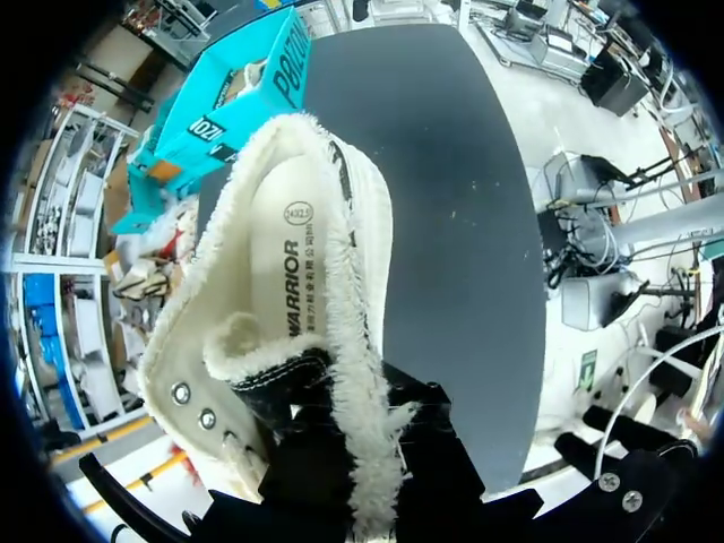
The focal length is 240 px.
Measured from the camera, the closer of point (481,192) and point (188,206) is point (481,192).
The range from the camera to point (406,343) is 0.354 meters.
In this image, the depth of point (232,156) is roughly 0.399 meters.
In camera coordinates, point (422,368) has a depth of 0.348 meters.
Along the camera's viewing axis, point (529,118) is 0.953 meters out.
